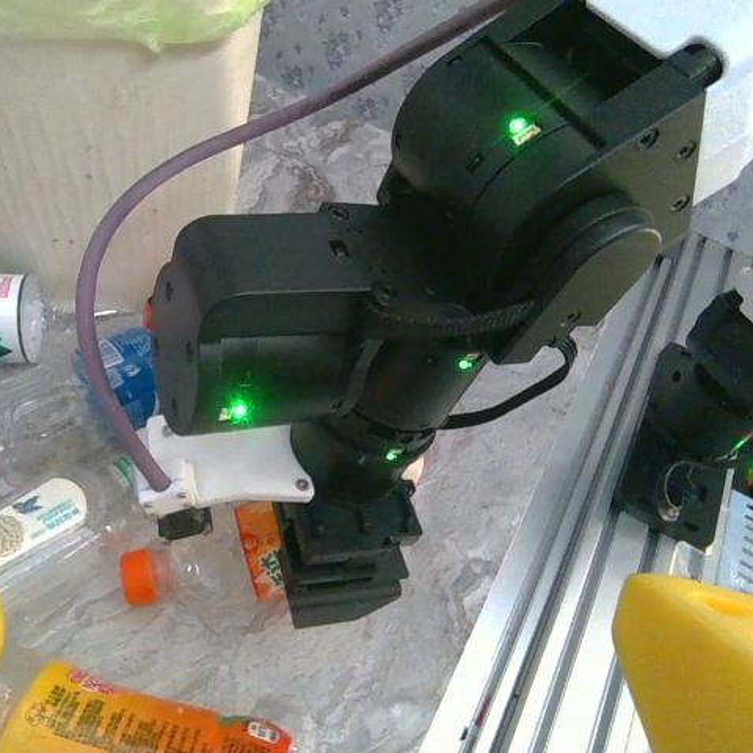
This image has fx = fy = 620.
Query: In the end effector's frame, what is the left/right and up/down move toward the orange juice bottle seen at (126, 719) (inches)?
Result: 3.1 to the left / 7.2 down
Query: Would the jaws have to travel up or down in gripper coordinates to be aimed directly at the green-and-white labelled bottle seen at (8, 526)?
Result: down
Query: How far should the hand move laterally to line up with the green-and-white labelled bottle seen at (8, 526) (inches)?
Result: 6.1 to the left
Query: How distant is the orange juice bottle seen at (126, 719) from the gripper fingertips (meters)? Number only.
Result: 0.228
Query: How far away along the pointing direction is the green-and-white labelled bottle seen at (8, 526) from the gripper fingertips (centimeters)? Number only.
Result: 18.3
